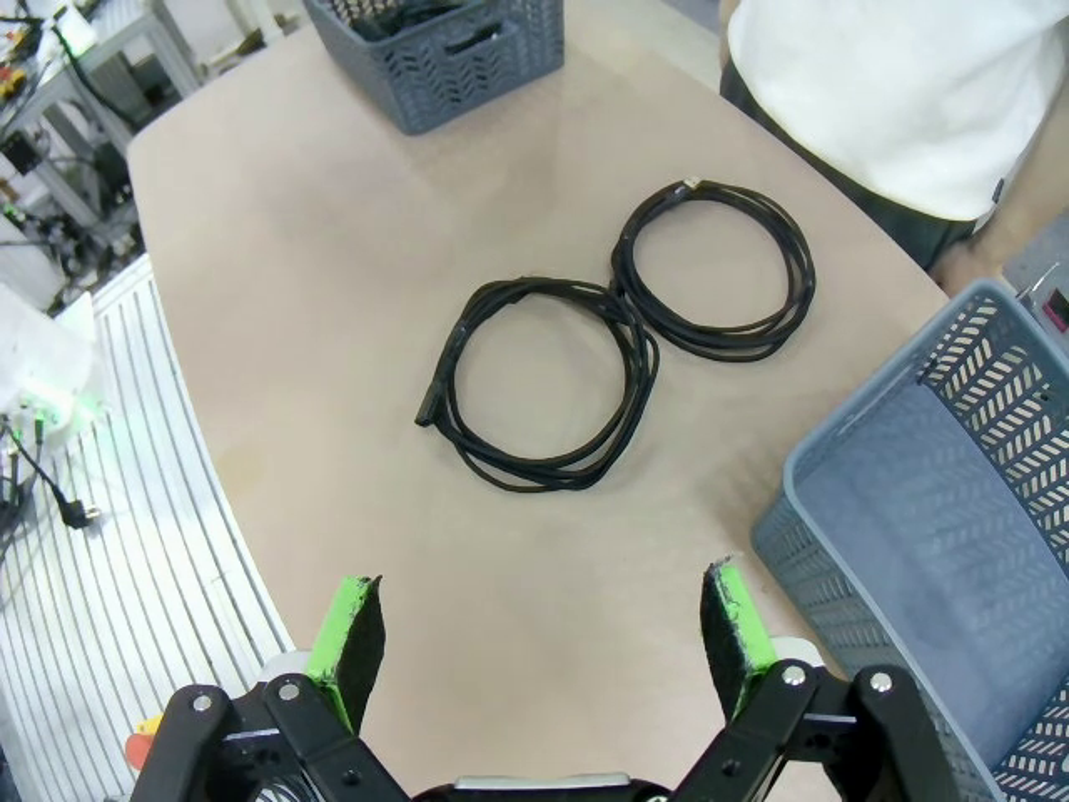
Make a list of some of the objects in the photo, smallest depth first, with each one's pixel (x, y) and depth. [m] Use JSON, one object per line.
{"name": "gray plastic basket", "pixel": [922, 527], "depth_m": 0.370}
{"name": "coiled black cable", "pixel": [585, 466], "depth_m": 0.417}
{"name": "coiled black cable", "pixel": [757, 341], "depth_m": 0.429}
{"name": "gray plastic basket", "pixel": [428, 74], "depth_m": 0.509}
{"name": "black power plug", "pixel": [74, 513], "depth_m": 0.574}

